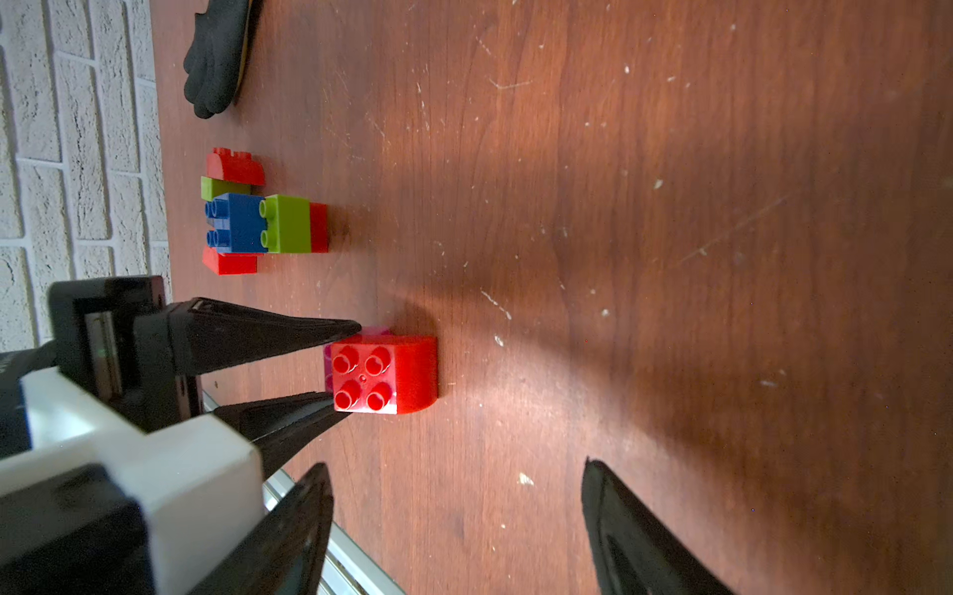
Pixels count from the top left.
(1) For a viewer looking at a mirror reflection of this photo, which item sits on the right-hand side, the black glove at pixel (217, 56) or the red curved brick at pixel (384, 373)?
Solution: the black glove
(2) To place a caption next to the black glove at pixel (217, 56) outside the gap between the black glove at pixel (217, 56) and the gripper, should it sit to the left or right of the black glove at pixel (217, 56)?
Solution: left
